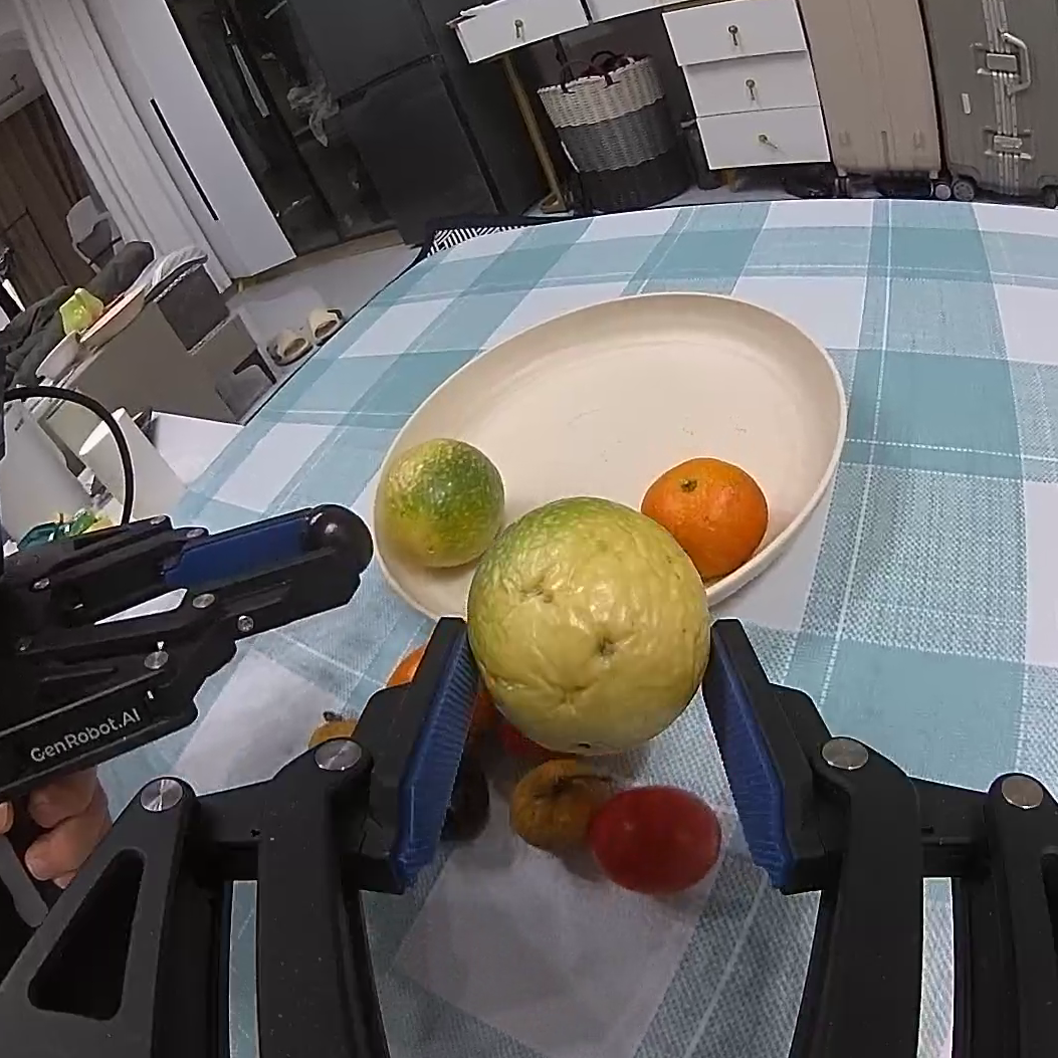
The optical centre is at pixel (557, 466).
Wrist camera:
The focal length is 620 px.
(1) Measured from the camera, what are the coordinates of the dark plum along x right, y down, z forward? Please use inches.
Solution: (-2.9, 0.7, 7.1)
